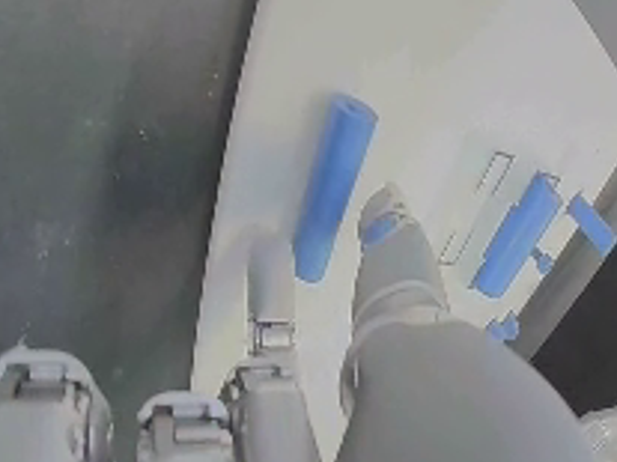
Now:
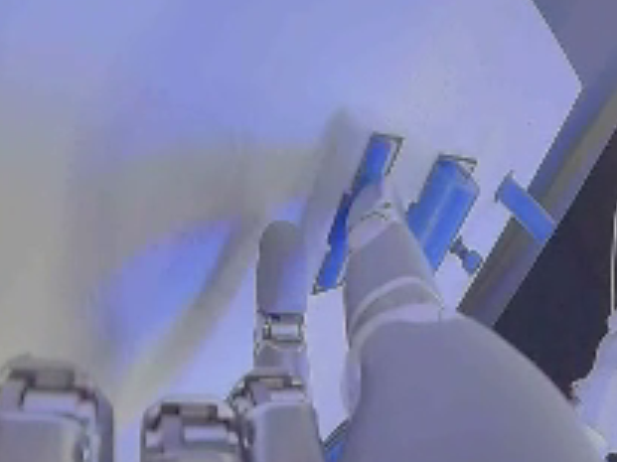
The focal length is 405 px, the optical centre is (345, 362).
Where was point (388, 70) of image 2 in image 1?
[507, 101]
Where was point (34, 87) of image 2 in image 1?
[320, 77]
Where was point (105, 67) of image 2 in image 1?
[360, 75]
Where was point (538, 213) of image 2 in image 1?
[601, 227]
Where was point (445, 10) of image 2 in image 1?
[547, 60]
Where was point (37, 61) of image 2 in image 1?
[326, 60]
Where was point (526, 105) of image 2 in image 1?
[596, 133]
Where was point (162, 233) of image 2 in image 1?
[358, 194]
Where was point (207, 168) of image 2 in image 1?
[394, 154]
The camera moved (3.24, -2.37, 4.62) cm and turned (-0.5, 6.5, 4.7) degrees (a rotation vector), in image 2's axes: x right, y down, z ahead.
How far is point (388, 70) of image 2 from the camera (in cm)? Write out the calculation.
In image 1: (507, 101)
Lens distortion: too large to triangulate
Depth ≈ 11.9 cm
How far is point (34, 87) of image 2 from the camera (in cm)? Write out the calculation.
In image 1: (320, 77)
Lens distortion: too large to triangulate
Depth ≈ 5.3 cm
